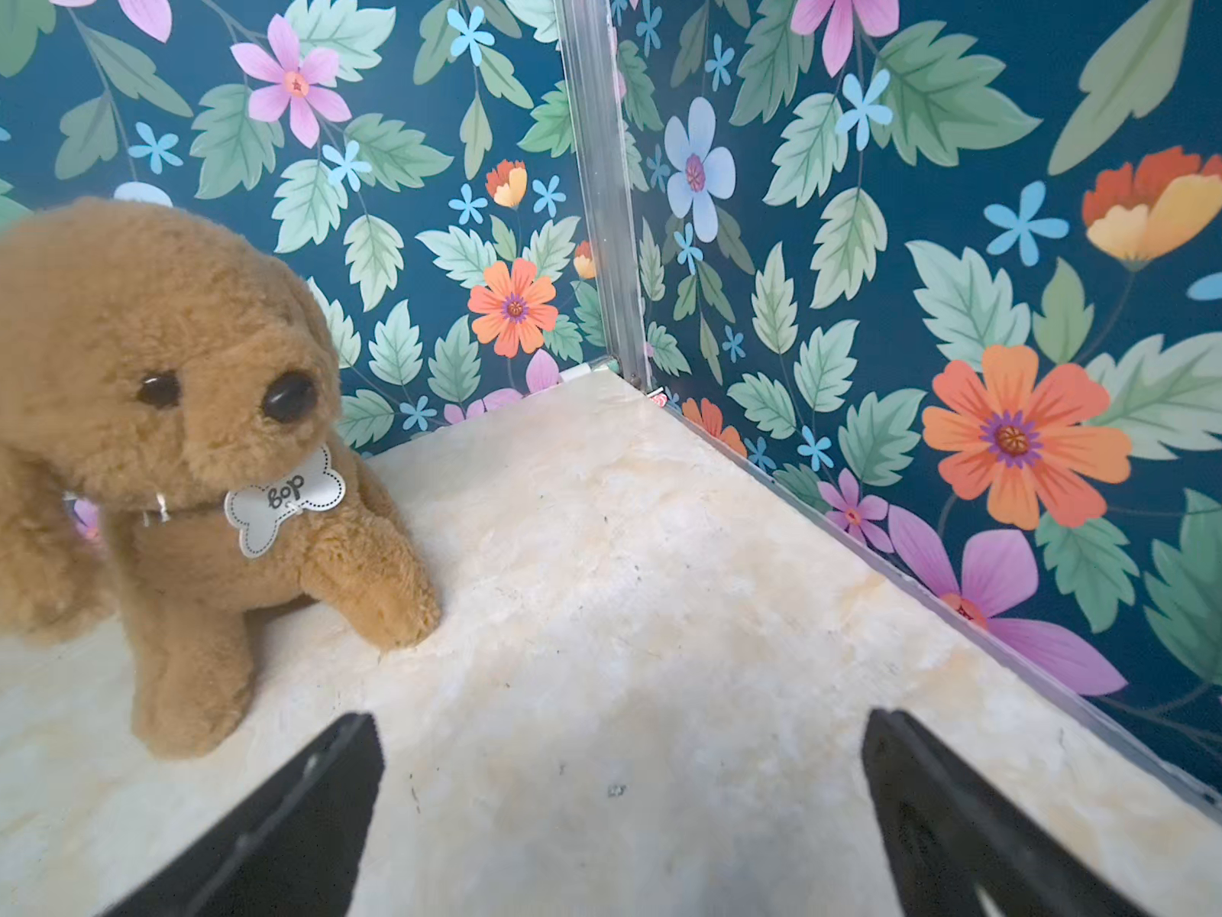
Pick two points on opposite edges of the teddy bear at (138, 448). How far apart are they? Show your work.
True size ~ 21.8 cm
Edge pixels: (43, 212), (244, 712)
Size in pixels = sqrt((244 - 43)**2 + (712 - 212)**2) = 539 px
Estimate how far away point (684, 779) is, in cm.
21.1
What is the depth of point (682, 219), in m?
0.413
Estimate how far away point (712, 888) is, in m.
0.181
